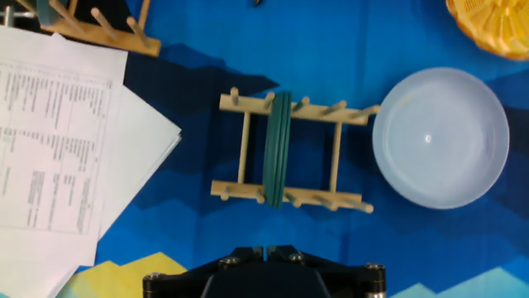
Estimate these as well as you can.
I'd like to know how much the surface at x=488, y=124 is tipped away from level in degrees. ~30 degrees
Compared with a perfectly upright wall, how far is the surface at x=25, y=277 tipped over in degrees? ~84 degrees
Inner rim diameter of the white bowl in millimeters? ~180 mm
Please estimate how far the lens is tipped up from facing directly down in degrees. ~5 degrees
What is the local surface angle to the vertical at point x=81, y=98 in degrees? ~86 degrees
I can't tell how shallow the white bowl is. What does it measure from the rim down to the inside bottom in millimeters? ~20 mm
